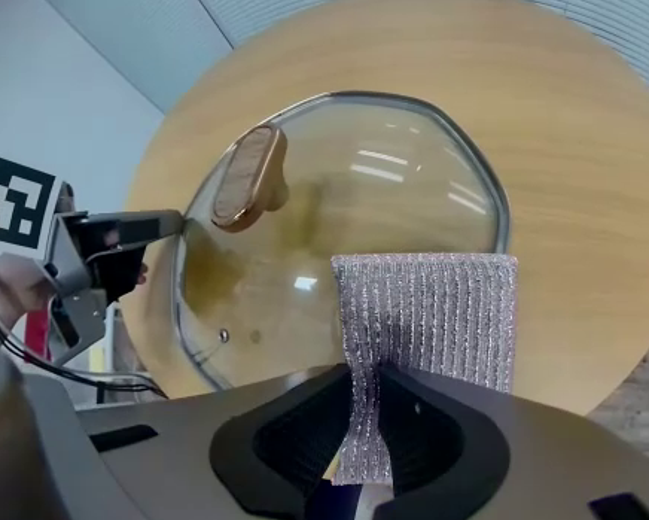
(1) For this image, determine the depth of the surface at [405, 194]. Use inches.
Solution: 6.0
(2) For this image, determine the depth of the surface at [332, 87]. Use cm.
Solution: 23.4
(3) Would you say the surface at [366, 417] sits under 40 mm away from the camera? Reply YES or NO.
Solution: NO
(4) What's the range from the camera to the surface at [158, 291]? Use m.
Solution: 0.237
